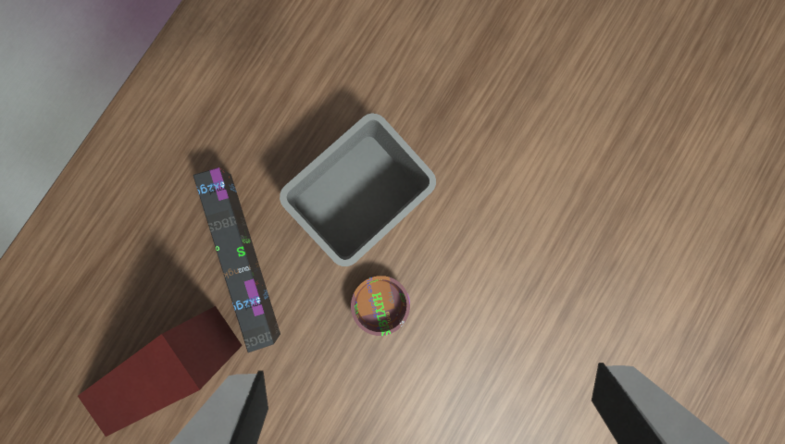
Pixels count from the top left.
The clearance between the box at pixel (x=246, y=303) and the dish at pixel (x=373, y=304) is 2.5 inches.
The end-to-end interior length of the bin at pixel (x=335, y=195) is 3.6 inches.
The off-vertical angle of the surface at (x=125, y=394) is 49°.
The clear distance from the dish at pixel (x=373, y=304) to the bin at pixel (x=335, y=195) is 0.8 inches.
